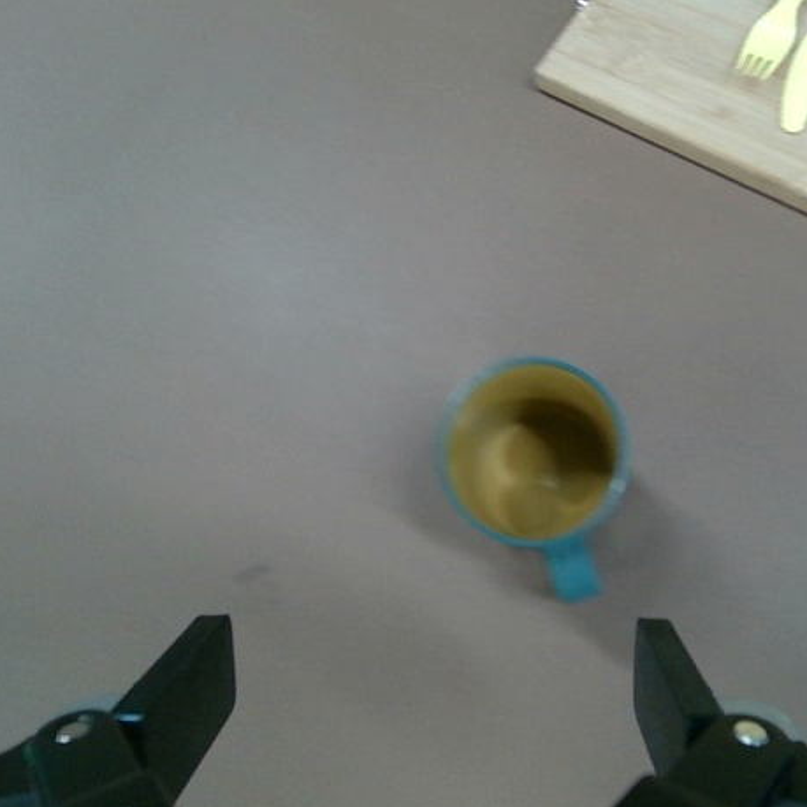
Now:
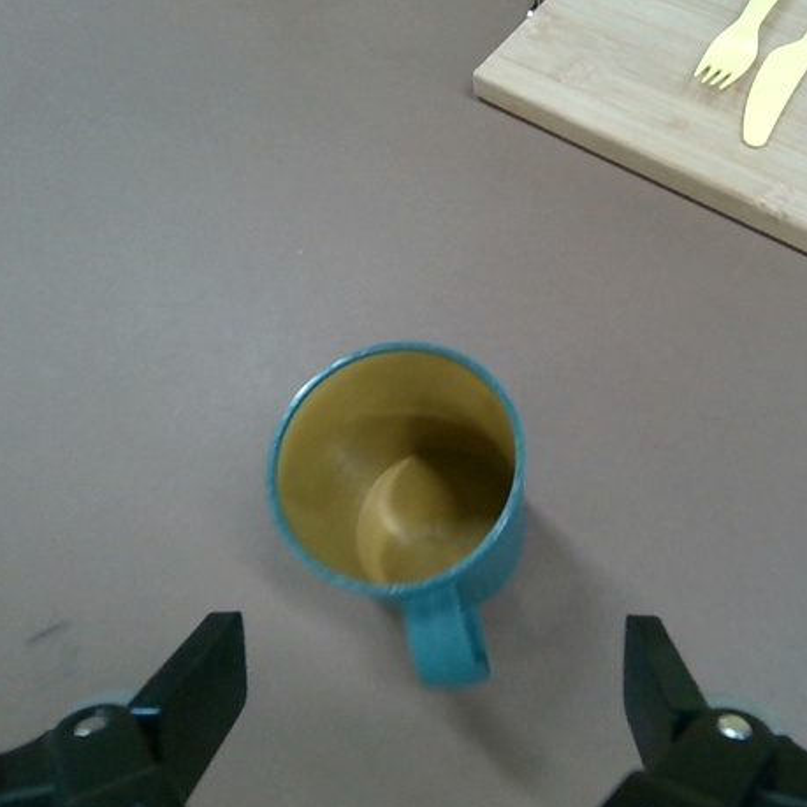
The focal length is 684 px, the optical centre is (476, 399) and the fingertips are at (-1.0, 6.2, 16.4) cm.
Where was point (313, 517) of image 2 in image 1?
[462, 486]
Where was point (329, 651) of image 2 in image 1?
[472, 578]
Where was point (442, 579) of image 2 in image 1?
[573, 534]
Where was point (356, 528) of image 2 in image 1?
[479, 482]
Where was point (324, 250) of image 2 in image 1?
[421, 246]
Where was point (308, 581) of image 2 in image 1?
[447, 525]
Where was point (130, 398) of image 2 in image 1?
[281, 385]
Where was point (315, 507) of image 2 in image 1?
[461, 477]
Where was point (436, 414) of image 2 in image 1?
[542, 396]
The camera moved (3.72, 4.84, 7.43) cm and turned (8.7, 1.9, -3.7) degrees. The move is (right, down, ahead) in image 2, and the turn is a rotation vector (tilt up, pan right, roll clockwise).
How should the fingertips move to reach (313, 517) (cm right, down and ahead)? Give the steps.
In image 1: (462, 486)
Lens distortion: small
Without the rotation = (462, 486) rotated by (-8.7, -1.9, 3.7) degrees = (429, 593)
Disparity in x = 429 - 313 = 116 px
Pixels from centre = 429 - 476 = -47 px
Depth = (focal length * move right - pixels from centre * move ahead) / disparity = (684 * 3.72 - (-47) * 7.43) / 116 = (2544.48 - (-349.21)) / 116 = 2893.69 / 116 = 24.9 cm
Right of the camera = (x - centre x) * depth / focal length = (313 - 476) * 24.9 / 684 = -5.9 cm
Down from the camera = (y - centre y) * depth / focal length = (517 - 399) * 24.9 / 684 = 4.3 cm
From the fingertips = (right, down, depth) - fingertips = (-5.9, 4.3, 24.9) - (-1.0, 6.2, 16.4) = (-4.9, -1.9, 8.5) cm
Is that point where the fingertips would close? no
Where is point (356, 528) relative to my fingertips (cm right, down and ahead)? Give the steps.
In image 1: (479, 482)
Lens distortion: small
Without the rotation = (479, 482) rotated by (-8.7, -1.9, 3.7) degrees = (447, 590)
Disparity in x = 447 - 356 = 91 px
Pixels from centre = 447 - 476 = -29 px
Depth = (focal length * move right - pixels from centre * move ahead) / disparity = (684 * 3.72 - (-29) * 7.43) / 91 = (2544.48 - (-215.47)) / 91 = 2759.95 / 91 = 30.3 cm
Right of the camera = (x - centre x) * depth / focal length = (356 - 476) * 30.3 / 684 = -5.3 cm
Down from the camera = (y - centre y) * depth / focal length = (528 - 399) * 30.3 / 684 = 5.7 cm
From the fingertips = (right, down, depth) - fingertips = (-5.3, 5.7, 30.3) - (-1.0, 6.2, 16.4) = (-4.3, -0.5, 13.9) cm
Is that point where the fingertips would close? no
